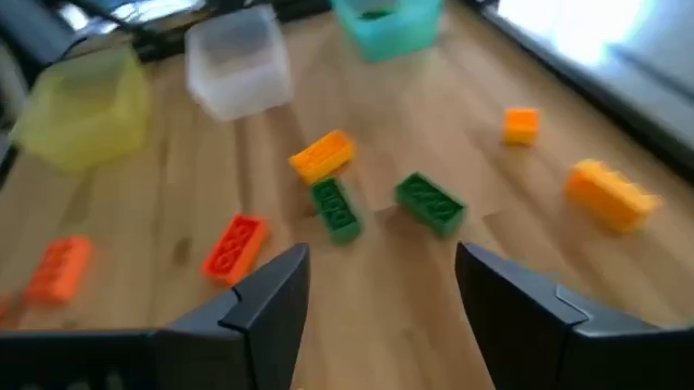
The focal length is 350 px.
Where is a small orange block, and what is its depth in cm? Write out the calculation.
Pixel: (228, 264)
Edge pixels: (218, 279), (258, 220)
Size in the image = √((258 - 218)² + (279 - 220)²) = 71 px
Actual size ≈ 6.5 cm
Depth = focal length · actual size / size in the image = 350 · 6.5 / 71 = 32.0 cm
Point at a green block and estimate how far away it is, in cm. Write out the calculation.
Pixel: (423, 198)
Edge pixels: (400, 184), (459, 225)
Size in the image = √((459 - 400)² + (225 - 184)²) = 72 px
Actual size ≈ 6.7 cm
Depth = focal length · actual size / size in the image = 350 · 6.7 / 72 = 32.6 cm
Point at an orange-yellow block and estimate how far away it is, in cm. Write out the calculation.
Pixel: (329, 153)
Edge pixels: (298, 172), (350, 140)
Size in the image = √((350 - 298)² + (172 - 140)²) = 61 px
Actual size ≈ 6.8 cm
Depth = focal length · actual size / size in the image = 350 · 6.8 / 61 = 39.0 cm
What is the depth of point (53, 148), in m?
0.428
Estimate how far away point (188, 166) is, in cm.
43.5
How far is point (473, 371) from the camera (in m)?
0.251
